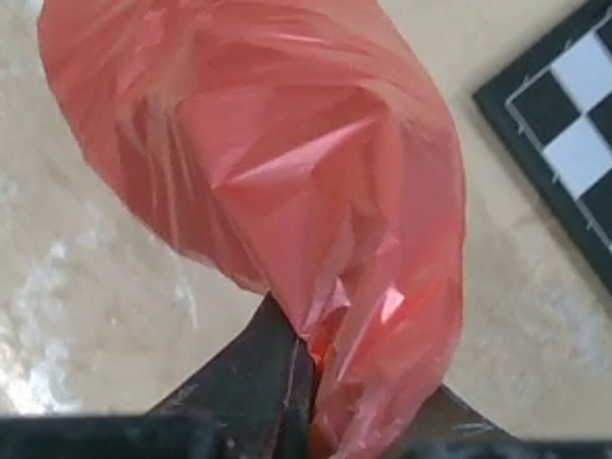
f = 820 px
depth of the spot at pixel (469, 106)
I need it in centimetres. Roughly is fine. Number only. 48
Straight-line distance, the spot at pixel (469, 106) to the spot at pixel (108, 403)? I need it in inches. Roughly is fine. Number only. 10
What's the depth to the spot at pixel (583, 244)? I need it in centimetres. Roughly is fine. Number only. 48
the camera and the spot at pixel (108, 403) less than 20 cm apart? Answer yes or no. no
